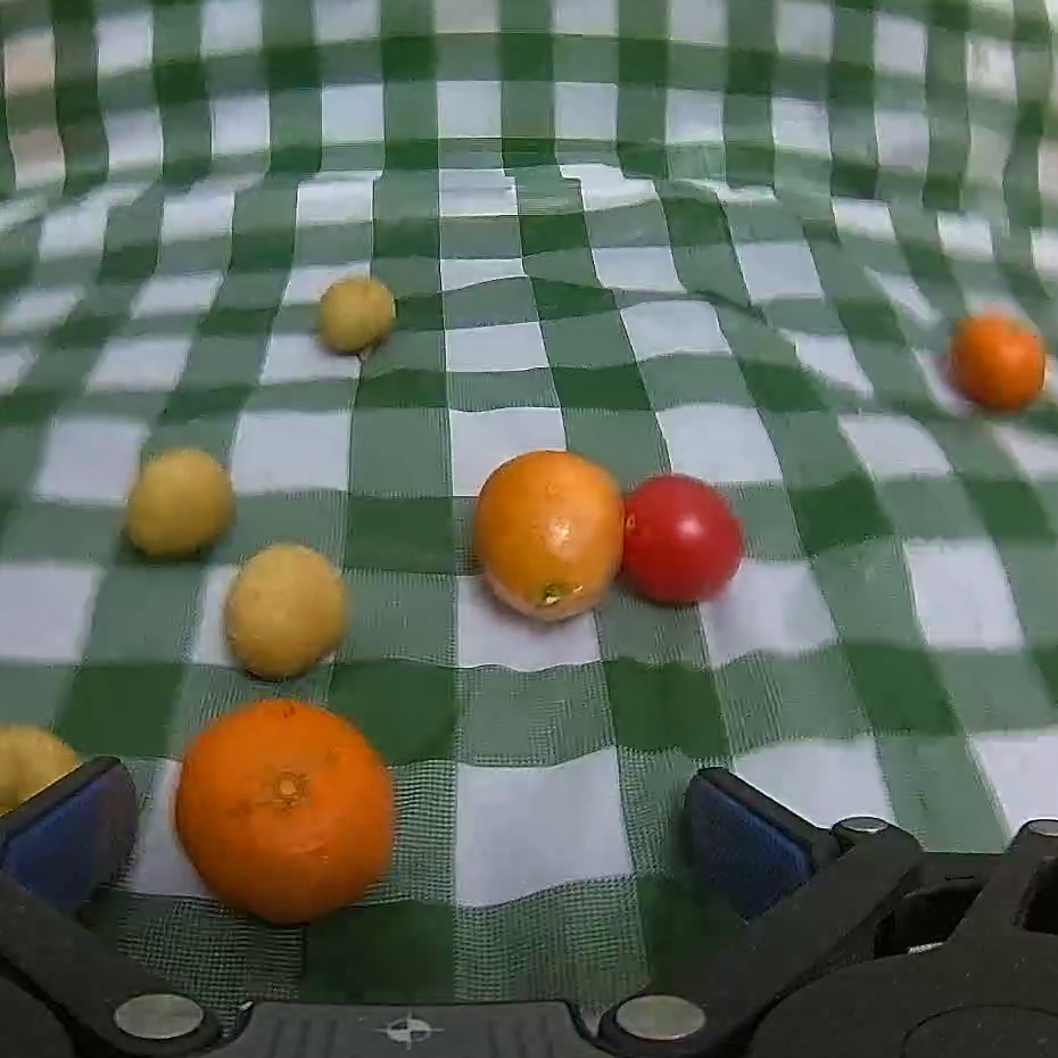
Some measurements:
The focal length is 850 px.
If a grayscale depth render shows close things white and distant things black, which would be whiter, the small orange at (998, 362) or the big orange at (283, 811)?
the big orange
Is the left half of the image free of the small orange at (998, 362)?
yes
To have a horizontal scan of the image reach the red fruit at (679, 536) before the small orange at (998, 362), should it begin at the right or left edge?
left
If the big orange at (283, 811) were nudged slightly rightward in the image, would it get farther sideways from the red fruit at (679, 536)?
no
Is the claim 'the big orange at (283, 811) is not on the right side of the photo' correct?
yes
